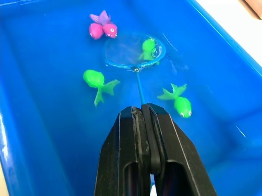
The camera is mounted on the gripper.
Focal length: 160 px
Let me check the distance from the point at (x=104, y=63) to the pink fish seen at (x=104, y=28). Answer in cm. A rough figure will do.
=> About 4 cm.
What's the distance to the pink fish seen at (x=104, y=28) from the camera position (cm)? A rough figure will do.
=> That's 18 cm.
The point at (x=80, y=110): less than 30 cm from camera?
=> Yes
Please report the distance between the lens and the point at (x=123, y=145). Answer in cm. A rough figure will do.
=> Somewhere near 6 cm.
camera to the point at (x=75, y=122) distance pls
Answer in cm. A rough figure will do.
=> 14 cm.
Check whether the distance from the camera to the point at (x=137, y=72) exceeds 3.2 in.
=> Yes
